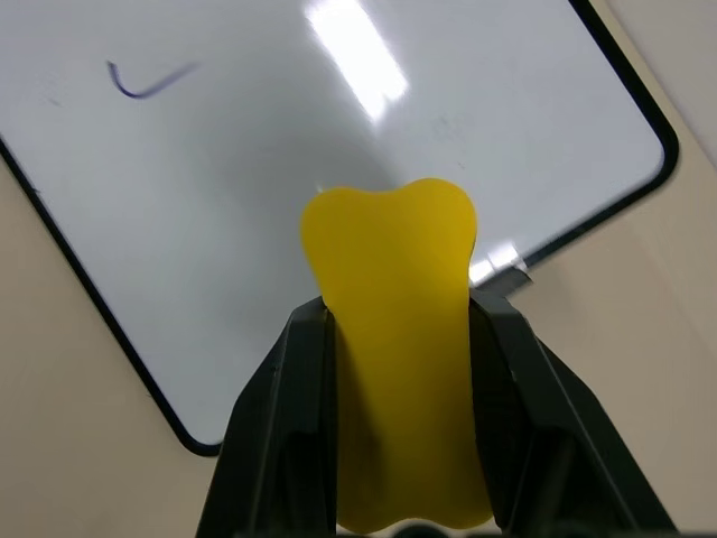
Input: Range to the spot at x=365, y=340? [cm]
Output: roughly 8 centimeters
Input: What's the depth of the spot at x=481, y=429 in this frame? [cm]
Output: roughly 8 centimeters
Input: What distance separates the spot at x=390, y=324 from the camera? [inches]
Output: roughly 3 inches
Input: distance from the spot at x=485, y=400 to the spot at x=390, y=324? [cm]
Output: roughly 2 centimeters
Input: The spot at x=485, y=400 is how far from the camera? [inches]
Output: roughly 3 inches
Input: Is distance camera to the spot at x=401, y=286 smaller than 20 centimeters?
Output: yes
